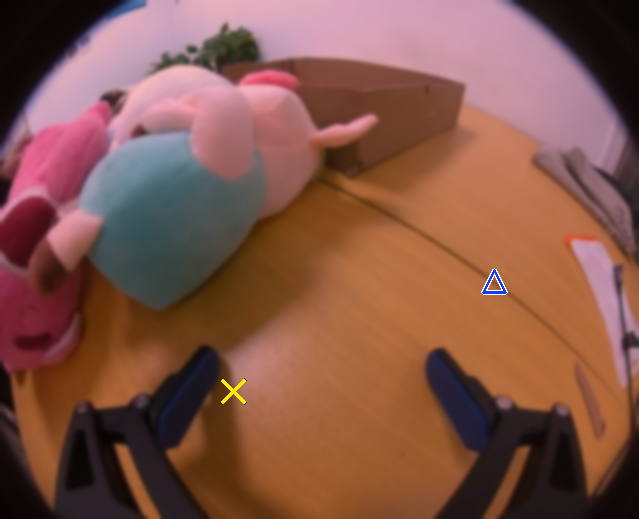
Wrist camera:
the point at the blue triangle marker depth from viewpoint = 14.2cm
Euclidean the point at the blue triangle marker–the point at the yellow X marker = 17.8cm
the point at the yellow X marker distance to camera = 10.6cm
